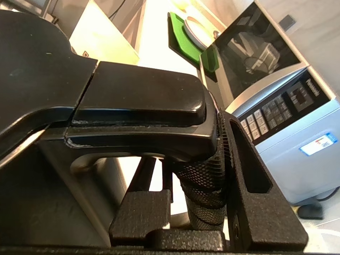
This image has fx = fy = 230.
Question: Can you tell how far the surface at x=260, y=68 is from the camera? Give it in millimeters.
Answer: 541mm

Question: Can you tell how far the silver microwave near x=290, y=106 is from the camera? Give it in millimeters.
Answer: 430mm

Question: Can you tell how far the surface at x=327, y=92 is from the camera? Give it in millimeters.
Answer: 379mm

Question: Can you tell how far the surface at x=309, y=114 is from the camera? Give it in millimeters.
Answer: 398mm

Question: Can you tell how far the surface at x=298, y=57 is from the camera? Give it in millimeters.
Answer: 454mm

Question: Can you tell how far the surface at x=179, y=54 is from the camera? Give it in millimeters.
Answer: 796mm

